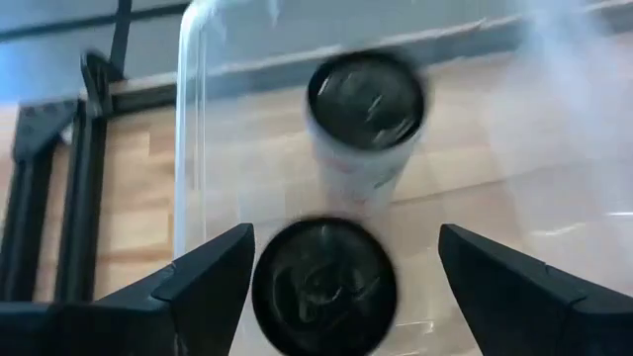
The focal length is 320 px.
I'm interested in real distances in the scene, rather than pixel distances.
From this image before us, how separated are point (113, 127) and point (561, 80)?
46.2 cm

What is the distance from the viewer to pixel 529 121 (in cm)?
30.5

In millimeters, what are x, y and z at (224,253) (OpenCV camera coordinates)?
(-24, 18, 81)

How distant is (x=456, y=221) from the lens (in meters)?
0.28

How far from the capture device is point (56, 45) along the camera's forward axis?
153.0 cm

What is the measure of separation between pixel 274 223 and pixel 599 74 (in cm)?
35.2

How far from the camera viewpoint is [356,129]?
0.454ft

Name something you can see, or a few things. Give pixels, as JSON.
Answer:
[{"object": "black can", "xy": [324, 287]}]

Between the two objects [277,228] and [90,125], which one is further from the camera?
[90,125]

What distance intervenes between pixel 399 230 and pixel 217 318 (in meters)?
0.23

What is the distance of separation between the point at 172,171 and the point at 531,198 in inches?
13.24

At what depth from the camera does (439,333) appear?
0.25m

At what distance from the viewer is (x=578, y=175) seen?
11.24 inches

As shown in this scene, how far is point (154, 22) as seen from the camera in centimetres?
151.5

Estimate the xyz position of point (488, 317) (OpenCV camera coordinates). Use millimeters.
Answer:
(43, 35, 81)

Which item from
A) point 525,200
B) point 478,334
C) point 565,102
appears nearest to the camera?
point 478,334

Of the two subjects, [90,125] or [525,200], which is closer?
[525,200]

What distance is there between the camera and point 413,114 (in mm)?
140
